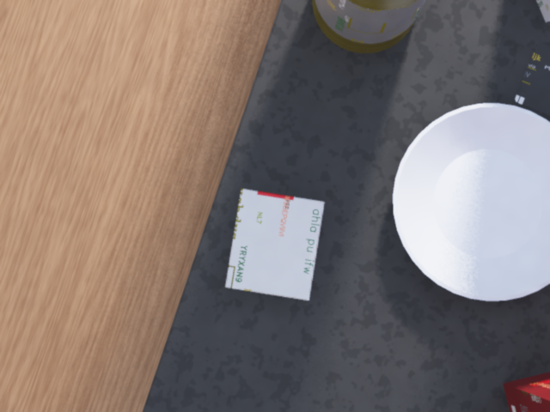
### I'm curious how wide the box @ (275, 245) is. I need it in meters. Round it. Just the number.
0.07

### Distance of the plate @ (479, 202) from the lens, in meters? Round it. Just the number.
1.02

